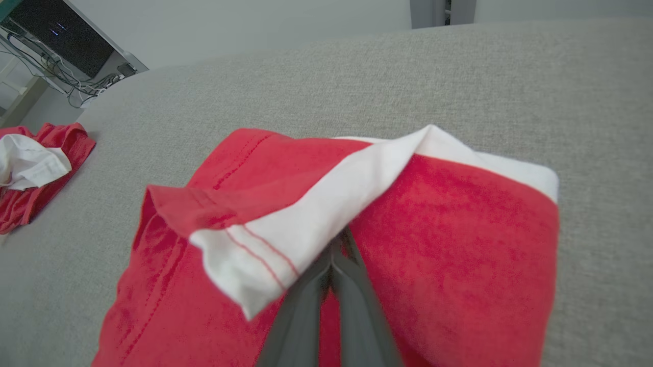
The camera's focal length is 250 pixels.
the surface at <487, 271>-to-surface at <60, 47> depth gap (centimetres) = 120
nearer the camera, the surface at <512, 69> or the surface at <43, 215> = surface at <512, 69>
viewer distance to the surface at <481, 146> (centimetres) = 13
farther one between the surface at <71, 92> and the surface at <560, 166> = surface at <71, 92>
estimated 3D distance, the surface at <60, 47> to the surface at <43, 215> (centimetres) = 173
